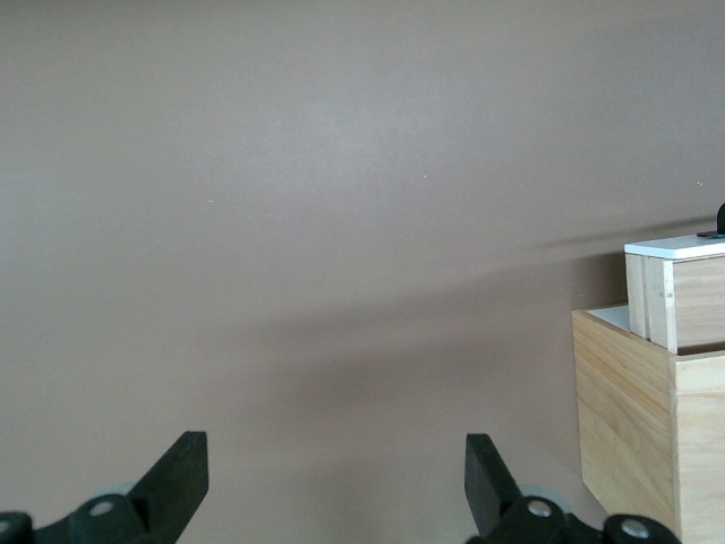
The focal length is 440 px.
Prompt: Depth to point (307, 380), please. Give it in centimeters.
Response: 60.4cm

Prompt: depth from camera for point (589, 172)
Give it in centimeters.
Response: 56.1cm

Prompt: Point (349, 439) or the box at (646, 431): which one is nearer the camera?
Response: the box at (646, 431)

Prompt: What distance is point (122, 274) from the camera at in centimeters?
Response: 58.0cm

